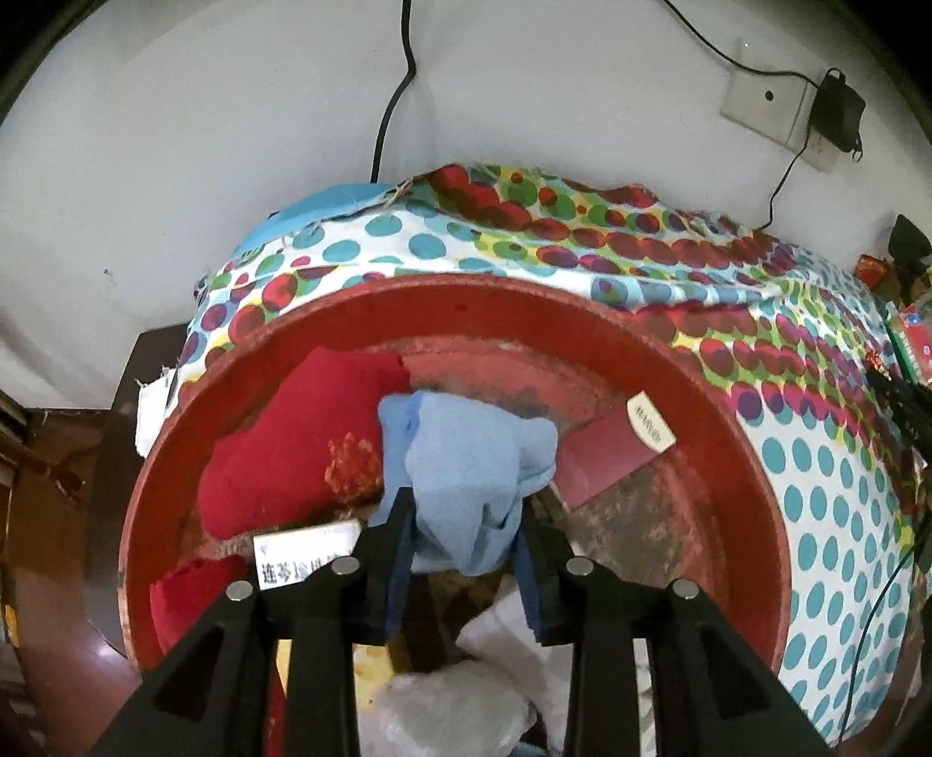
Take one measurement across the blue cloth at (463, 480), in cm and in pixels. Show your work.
Real size: about 5.3 cm
Edges: (456, 568), (470, 399)
Size in pixels = sqrt((470 - 456)^2 + (568 - 399)^2) = 170 px
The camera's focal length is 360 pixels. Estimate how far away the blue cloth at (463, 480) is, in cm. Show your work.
Distance from the camera = focal length * real size / size in pixels = 360 * 5.3 / 170 = 11.2 cm
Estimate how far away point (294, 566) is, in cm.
11.8
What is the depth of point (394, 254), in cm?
20.3
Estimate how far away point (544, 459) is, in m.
0.11
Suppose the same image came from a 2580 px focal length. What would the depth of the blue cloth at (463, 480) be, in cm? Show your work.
Distance from the camera = focal length * real size / size in pixels = 2580 * 5.3 / 170 = 80.4 cm
